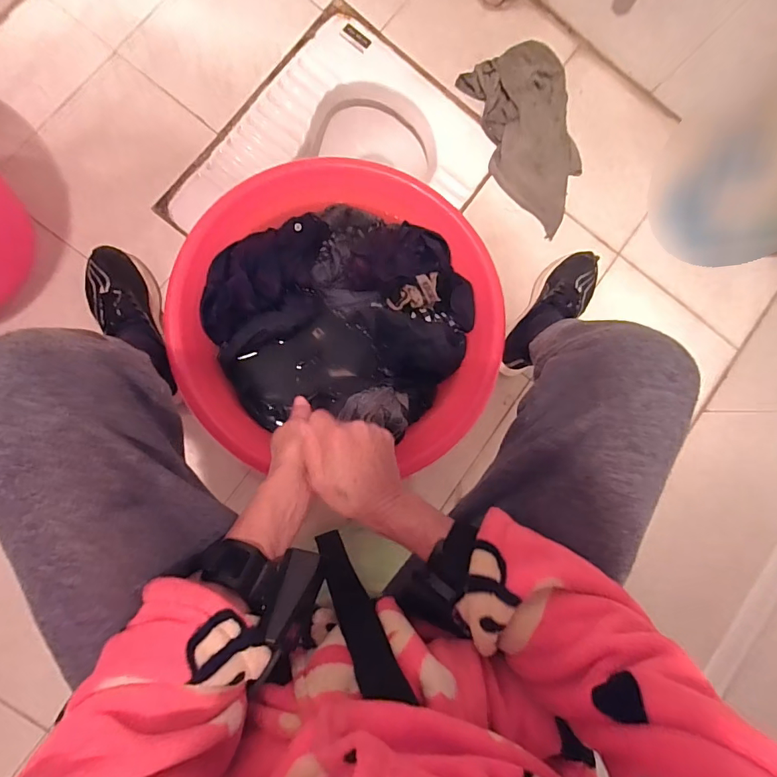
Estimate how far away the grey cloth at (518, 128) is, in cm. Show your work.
Edges: (483, 61), (552, 238)
Real span: about 35.3 cm
Apparent span = sqrt((552 - 483)^2 + (238 - 61)^2) = 190 px
Focal length: about 450 px
Depth = focal length * real span / apparent span = 450 * 35.3 / 190 = 83.6 cm
